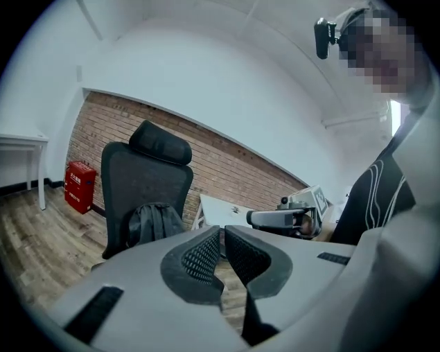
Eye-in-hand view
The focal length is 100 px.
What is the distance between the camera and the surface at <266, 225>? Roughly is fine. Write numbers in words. Sixteen centimetres
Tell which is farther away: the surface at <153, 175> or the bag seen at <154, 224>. The surface at <153, 175>
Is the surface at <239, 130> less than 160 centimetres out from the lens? Yes
